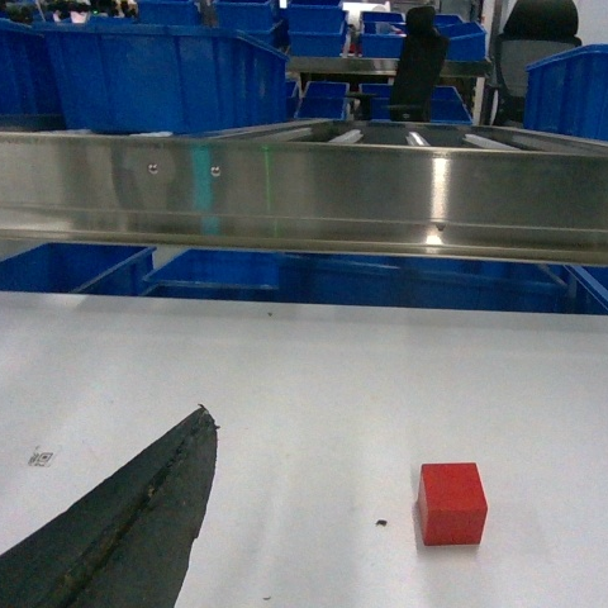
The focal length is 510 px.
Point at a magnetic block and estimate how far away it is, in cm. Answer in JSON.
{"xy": [451, 502], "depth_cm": 29.6}
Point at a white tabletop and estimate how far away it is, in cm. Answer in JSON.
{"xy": [343, 367], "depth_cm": 46.3}
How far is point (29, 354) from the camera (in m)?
0.466
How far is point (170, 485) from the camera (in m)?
0.079
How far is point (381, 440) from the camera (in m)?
0.386
